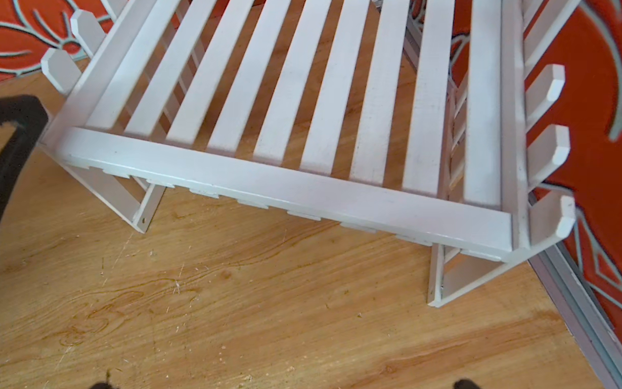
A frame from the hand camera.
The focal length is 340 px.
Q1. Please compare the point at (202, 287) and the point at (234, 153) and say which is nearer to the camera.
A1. The point at (234, 153)

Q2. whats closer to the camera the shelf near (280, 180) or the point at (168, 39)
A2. The shelf near (280, 180)

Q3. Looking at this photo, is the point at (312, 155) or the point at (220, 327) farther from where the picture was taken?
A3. The point at (220, 327)

